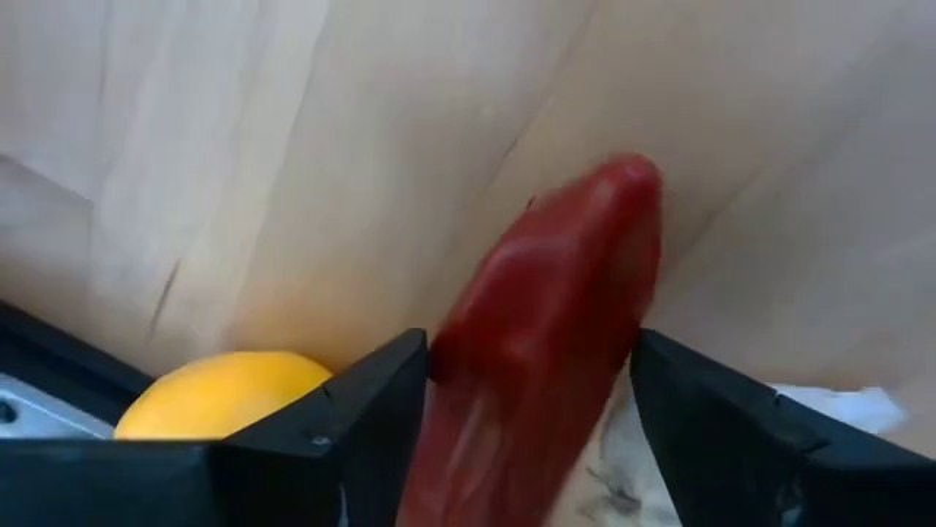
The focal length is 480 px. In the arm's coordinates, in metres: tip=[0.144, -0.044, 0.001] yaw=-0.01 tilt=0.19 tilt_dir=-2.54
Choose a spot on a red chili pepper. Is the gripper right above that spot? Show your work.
Red chili pepper: pixel (549, 344)
Going straight down, the gripper lands at: (516, 351)
Gap right in the picture ≈ 0.008 m
Gap up in the picture ≈ 0.010 m
Picture right, in the arm's axes = (cos(yaw), sin(yaw)) = (cos(-0.01), sin(-0.01)) = (1.000, -0.010)
Picture up, in the arm's axes = (-sin(yaw), cos(yaw)) = (0.010, 1.000)
Move = gap right × picture right + gap up × picture up = 0.008 × (1.000, -0.010) + 0.010 × (0.010, 1.000) = (0.008, 0.010) m
New position = tip + move = (0.144, -0.044) + (0.008, 0.010) = (0.152, -0.034) m
Length of the move = √(0.008² + 0.010²) = 0.013 m
Lined up (within 0.02 m)? 0.013 < 0.02, so yes
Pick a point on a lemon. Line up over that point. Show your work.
Lemon: pixel (221, 395)
Going straight down, the gripper lands at: (516, 351)
Gap right in the picture ≈ -0.074 m
Gap up in the picture ≈ -0.017 m
Picture right, in the arm's axes = (cos(yaw), sin(yaw)) = (cos(-0.01), sin(-0.01)) = (1.000, -0.010)
Picture up, in the arm's axes = (-sin(yaw), cos(yaw)) = (0.010, 1.000)
Move = gap right × picture right + gap up × picture up = -0.074 × (1.000, -0.010) + (-0.017) × (0.010, 1.000) = (-0.074, -0.016) m
New position = tip + move = (0.144, -0.044) + (-0.074, -0.016) = (0.070, -0.060) m
Length of the move = √((-0.074)² + (-0.016)²) = 0.076 m
Lined up before the move (within 0.02 m)? 0.076 ≥ 0.02, so no
